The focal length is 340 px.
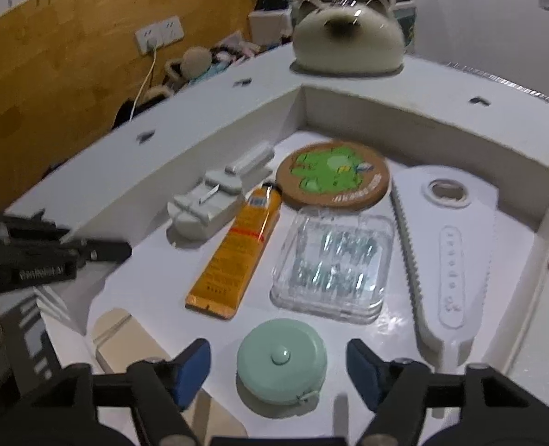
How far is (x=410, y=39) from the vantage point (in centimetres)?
106.6

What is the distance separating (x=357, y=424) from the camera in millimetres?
152

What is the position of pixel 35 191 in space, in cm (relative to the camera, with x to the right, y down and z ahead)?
(-35.0, -5.6, 41.7)

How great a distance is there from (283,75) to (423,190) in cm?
35.9

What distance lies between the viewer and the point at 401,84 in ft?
1.457

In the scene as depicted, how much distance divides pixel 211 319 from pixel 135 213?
116 millimetres

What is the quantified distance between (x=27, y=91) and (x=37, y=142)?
0.552 ft

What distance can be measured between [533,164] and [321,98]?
0.218 meters

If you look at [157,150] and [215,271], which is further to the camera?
[157,150]

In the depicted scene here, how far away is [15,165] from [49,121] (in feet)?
0.555

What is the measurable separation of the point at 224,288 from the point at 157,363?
133mm

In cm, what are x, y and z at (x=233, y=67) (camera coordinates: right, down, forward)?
(-7.6, -29.1, 59.5)

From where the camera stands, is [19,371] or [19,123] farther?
[19,123]

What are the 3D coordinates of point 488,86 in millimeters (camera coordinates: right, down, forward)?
(321, -218, 423)

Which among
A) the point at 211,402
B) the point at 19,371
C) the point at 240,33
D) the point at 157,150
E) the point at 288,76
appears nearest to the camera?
the point at 211,402

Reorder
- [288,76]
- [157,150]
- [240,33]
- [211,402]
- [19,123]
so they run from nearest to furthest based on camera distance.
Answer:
[211,402] → [157,150] → [288,76] → [19,123] → [240,33]

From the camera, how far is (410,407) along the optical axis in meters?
0.063

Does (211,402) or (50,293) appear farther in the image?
(50,293)

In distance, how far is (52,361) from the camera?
210 millimetres

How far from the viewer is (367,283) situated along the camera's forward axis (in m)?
0.213

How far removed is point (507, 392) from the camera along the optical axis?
6.3 cm

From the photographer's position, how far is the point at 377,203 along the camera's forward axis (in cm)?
26.7

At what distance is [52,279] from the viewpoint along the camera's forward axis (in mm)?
189
